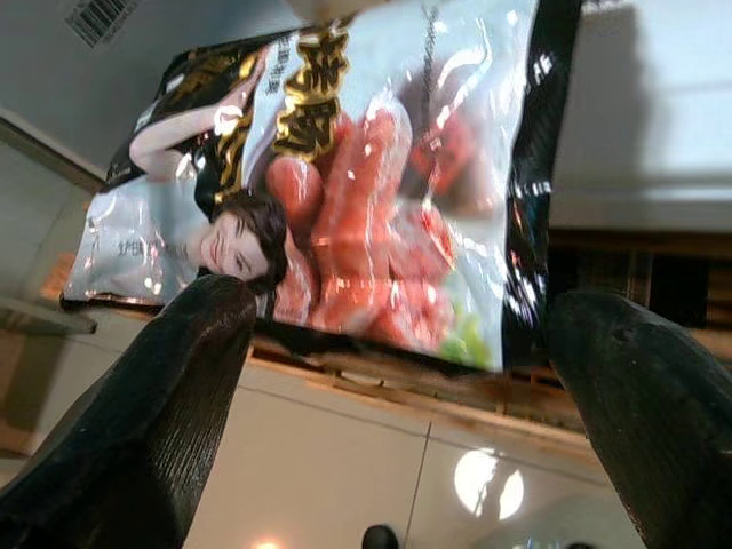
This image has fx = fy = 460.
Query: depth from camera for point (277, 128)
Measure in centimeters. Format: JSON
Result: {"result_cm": 14.6}
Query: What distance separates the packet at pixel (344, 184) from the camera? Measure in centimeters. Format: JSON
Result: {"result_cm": 12.9}
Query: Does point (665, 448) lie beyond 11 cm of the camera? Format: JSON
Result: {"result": false}
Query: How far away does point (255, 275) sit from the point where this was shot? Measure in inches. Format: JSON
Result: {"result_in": 5.7}
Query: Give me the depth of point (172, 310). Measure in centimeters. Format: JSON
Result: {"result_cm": 7.9}
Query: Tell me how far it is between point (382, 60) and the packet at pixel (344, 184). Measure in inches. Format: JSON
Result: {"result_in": 1.4}
